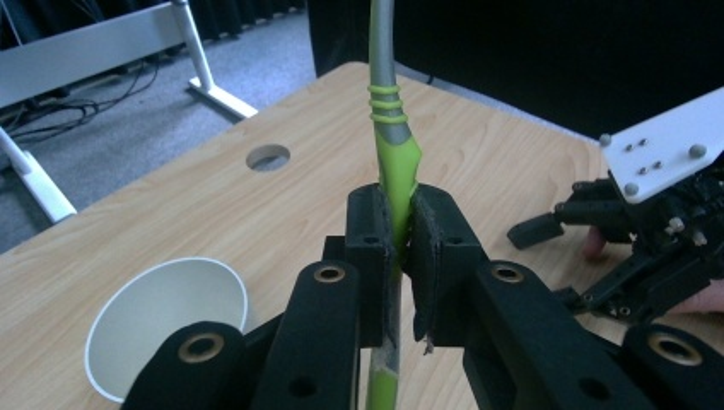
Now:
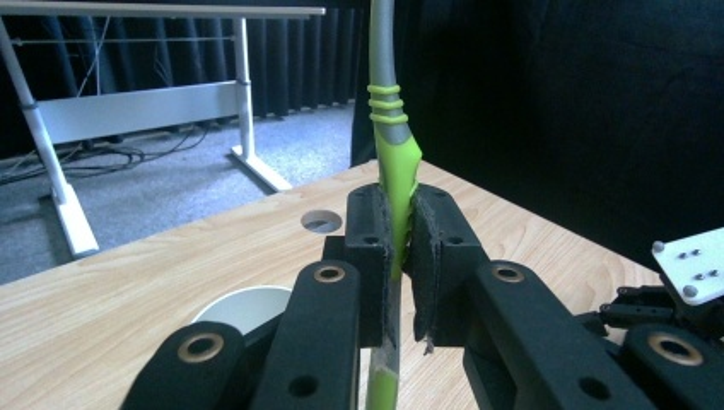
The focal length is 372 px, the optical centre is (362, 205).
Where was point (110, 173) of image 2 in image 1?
[67, 131]
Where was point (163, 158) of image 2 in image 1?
[119, 104]
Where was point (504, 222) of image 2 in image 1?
[464, 125]
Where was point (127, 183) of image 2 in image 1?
[88, 139]
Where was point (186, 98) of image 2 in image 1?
[121, 32]
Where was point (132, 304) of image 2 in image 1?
[78, 285]
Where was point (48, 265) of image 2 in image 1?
[33, 237]
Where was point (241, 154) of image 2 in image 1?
[201, 86]
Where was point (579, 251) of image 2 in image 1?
[543, 144]
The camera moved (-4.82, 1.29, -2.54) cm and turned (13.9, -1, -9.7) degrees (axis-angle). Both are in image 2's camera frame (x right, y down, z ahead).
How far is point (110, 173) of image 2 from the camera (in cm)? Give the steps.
Match in image 1: (67, 131)
Lens distortion: small
Without the rotation = (67, 131) rotated by (-13.9, 1, 9.7) degrees = (95, 176)
Disparity in x = 95 − 110 = -15 px
Pixels from centre = 95 − 362 = -267 px
Depth = (focal length × move right − pixels from centre × move ahead) / disparity = (372 × (-4.82) − (-267) × (-2.54)) / (-15) = (-1793.04 − 678.18) / (-15) = -2471.22 / (-15) = 164.7 cm
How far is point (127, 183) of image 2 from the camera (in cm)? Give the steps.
Match in image 1: (88, 139)
Lens distortion: small
Without the rotation = (88, 139) rotated by (-13.9, 1, 9.7) degrees = (112, 187)
Disparity in x = 112 − 127 = -15 px
Pixels from centre = 112 − 362 = -250 px
Depth = (focal length × move right − pixels from centre × move ahead) / disparity = (372 × (-4.82) − (-250) × (-2.54)) / (-15) = (-1793.04 − 635) / (-15) = -2428.04 / (-15) = 161.9 cm
